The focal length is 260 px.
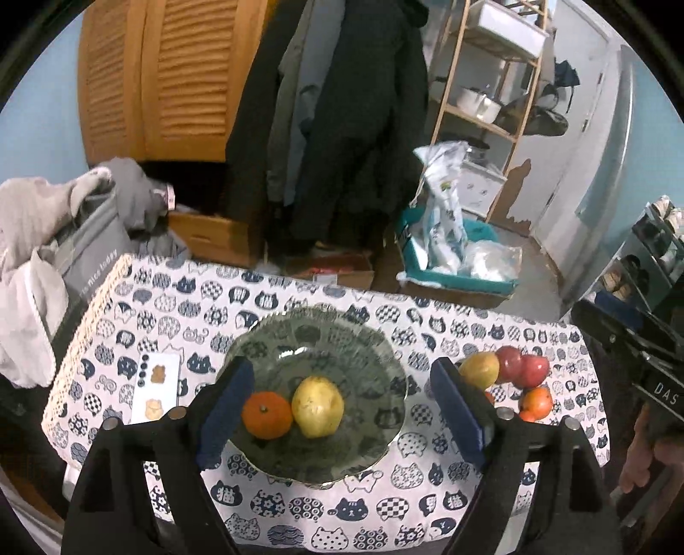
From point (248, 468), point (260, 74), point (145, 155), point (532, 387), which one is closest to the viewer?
point (248, 468)

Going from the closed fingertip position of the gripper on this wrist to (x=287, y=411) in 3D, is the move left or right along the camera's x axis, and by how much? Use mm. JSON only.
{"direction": "left", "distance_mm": 63}

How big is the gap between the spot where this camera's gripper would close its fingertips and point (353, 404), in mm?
250

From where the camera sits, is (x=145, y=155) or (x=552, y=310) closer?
(x=145, y=155)

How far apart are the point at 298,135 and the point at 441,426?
606 millimetres

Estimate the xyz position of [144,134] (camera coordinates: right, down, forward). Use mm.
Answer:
(-607, -479, 538)

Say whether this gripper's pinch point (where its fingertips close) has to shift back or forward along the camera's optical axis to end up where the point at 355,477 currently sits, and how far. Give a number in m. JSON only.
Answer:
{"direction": "forward", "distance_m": 0.142}

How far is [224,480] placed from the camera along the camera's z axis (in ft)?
0.78

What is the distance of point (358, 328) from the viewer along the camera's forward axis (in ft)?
1.27

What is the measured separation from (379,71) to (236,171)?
40.8 centimetres

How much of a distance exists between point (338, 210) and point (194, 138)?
0.48m

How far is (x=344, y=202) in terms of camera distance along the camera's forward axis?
0.68 meters

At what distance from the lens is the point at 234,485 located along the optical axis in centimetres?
23.6

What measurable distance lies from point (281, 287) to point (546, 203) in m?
2.07

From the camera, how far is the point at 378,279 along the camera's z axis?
82.3 cm

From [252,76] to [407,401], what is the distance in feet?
2.31

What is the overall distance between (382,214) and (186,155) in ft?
1.98

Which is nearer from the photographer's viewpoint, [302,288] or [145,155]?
[302,288]

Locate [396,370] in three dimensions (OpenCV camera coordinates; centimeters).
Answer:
(7.7, 11.3, 34.4)

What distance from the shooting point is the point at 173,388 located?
0.991 ft

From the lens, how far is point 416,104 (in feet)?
1.62

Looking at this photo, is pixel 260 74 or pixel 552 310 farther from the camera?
pixel 552 310

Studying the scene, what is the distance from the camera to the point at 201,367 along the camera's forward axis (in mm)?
345

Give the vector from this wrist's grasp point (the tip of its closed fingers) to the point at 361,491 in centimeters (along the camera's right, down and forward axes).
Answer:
(2.7, 22.2, 12.8)

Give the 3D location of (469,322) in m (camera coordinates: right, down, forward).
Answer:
(0.253, 0.066, 0.467)

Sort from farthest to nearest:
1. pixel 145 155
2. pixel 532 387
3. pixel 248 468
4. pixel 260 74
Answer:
pixel 145 155, pixel 260 74, pixel 532 387, pixel 248 468

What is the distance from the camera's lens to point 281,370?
371 millimetres
